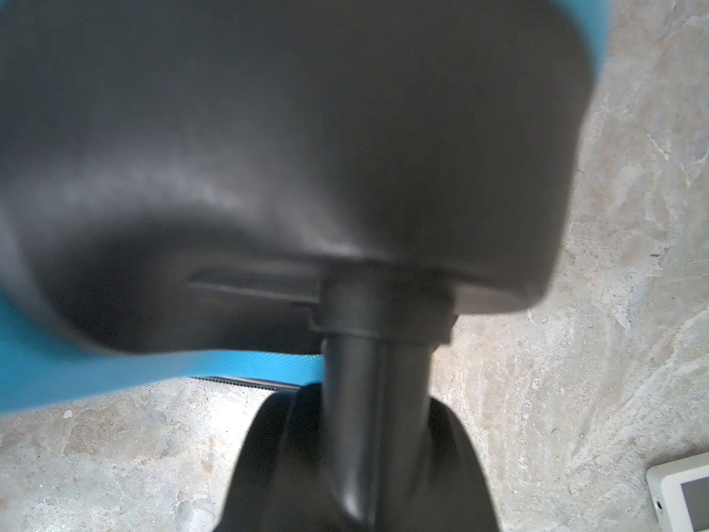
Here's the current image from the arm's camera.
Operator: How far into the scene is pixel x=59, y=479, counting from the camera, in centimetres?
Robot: 25.7 centimetres.
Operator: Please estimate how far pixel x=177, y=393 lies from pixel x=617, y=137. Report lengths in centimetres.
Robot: That's roughly 43.8 centimetres.
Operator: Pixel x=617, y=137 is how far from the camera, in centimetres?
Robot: Roughly 26.9 centimetres.
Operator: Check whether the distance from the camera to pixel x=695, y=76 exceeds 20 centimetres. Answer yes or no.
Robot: Yes.
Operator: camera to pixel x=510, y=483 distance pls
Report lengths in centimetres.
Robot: Depth: 25.1 centimetres.
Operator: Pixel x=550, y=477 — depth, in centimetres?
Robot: 25.1 centimetres or so.
